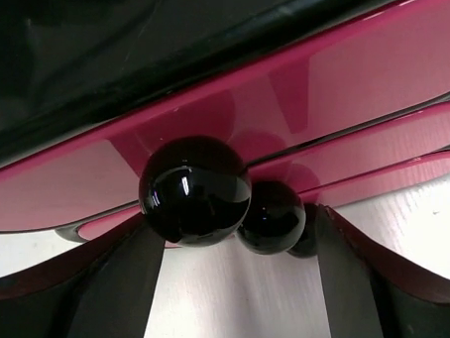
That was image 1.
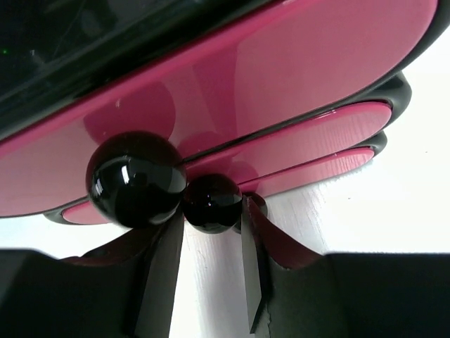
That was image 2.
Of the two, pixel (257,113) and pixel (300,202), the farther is pixel (300,202).
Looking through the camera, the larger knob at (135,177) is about 7.6cm away.
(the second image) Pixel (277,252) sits 7.8cm from the camera.
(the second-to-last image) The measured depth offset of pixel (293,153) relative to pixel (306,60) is 5.0cm.
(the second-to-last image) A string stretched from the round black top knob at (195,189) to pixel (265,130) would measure 2.7cm.
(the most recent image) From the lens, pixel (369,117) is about 11.2cm away.
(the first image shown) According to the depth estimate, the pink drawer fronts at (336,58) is 8.2cm from the camera.
